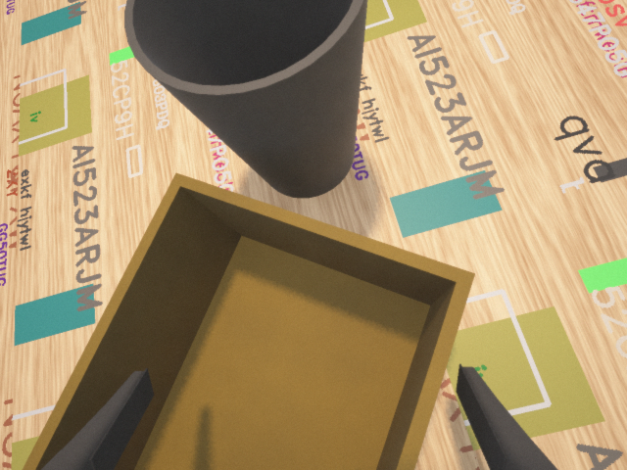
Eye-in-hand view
[request] How far into the scene is pixel (450, 287), counting from the camera?
[reply] Maybe 12.7 cm.
[request] Need the closer of the cup located at (273, 111) and the bin located at (266, 343) to the camera.
[reply] The cup.
[request] Given pixel (594, 387) and pixel (11, 365), return the one farther from the camera.
[reply] Looks like pixel (11, 365).
[request] For this photo, is pixel (25, 409) or pixel (263, 214) closer to the camera?
[reply] pixel (263, 214)
[request] What's the depth to pixel (168, 249)?
[reply] The camera is 15.0 cm from pixel (168, 249).
[request] Estimate how far pixel (515, 46) lies from the bin located at (266, 343) in the physical scene.
[reply] Approximately 21.5 cm.
[request] i need the depth for pixel (515, 46)
[reply] I'd estimate 21.6 cm.
[request] Any idea how far the cup located at (273, 111) is from pixel (263, 214)?
[reply] Straight line: 3.7 cm.
